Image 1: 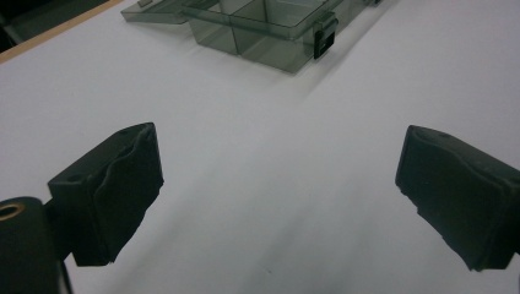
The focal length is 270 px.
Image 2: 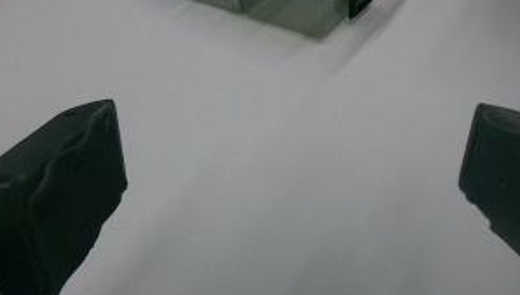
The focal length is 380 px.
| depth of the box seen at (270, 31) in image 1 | 21 cm. |
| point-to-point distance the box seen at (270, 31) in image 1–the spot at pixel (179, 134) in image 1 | 11 cm. |
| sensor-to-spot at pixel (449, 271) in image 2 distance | 13 cm. |
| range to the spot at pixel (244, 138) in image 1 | 19 cm. |
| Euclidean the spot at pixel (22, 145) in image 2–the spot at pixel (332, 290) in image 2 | 11 cm. |
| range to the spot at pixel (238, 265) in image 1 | 13 cm. |
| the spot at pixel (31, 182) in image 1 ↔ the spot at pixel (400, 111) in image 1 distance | 27 cm. |
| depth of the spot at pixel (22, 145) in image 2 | 7 cm. |
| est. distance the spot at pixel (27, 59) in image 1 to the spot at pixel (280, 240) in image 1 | 38 cm. |
